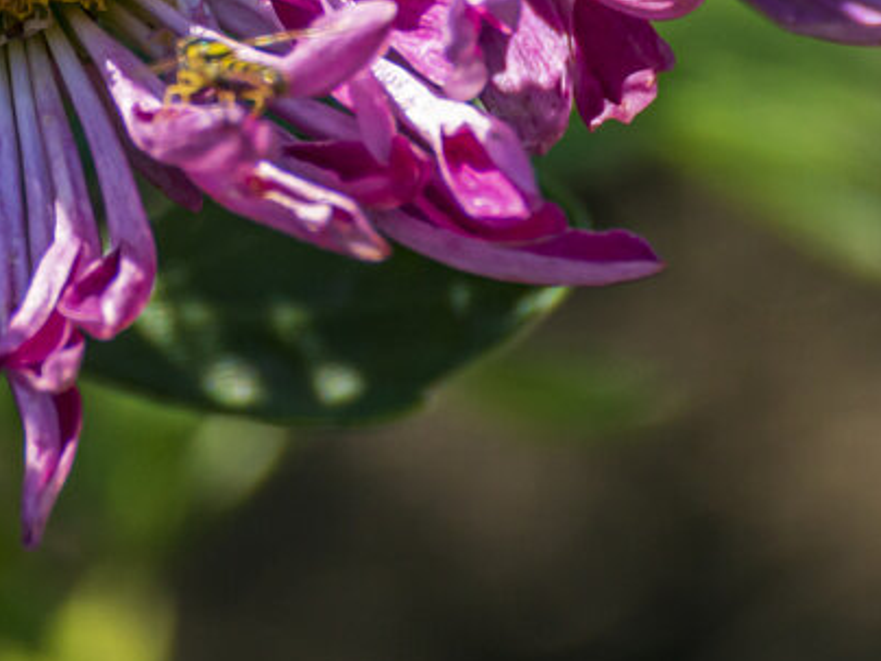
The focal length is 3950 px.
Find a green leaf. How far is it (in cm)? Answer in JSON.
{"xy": [299, 328], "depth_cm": 19.8}
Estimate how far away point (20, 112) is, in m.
0.183
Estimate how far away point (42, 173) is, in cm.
18.1
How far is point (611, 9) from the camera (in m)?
0.168
